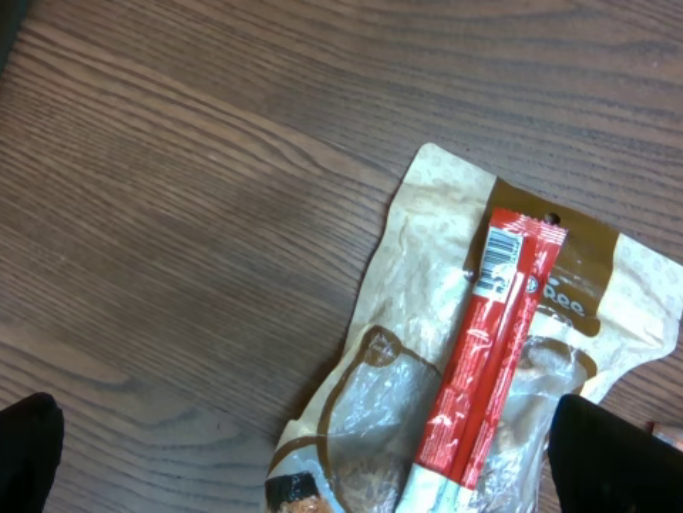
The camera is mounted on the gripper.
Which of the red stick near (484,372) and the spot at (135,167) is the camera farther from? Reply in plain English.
The spot at (135,167) sits farther back.

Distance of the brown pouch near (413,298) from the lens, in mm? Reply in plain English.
It's roughly 233 mm from the lens.

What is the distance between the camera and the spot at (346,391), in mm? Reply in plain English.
The spot at (346,391) sits about 237 mm away.

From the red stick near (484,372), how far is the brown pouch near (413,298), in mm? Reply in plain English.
They're about 47 mm apart.

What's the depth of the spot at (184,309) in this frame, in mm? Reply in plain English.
Roughly 251 mm from the viewpoint.

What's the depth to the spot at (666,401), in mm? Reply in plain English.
Roughly 258 mm.

